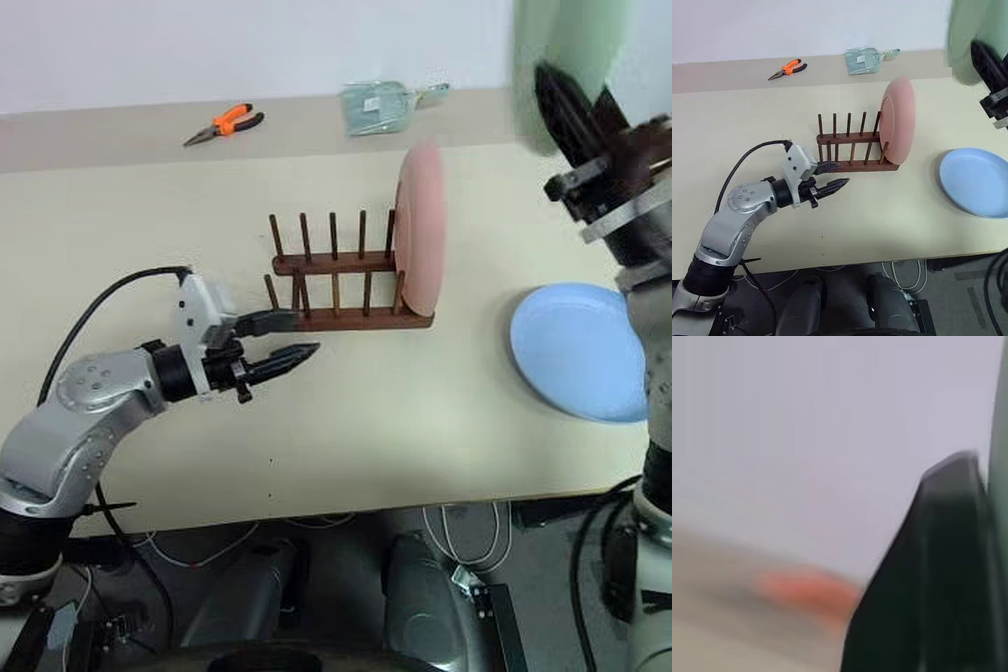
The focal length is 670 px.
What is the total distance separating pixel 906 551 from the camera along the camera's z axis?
0.067 meters

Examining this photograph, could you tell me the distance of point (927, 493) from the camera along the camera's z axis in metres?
0.073

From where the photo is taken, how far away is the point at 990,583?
0.061 metres

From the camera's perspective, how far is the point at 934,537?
0.066m
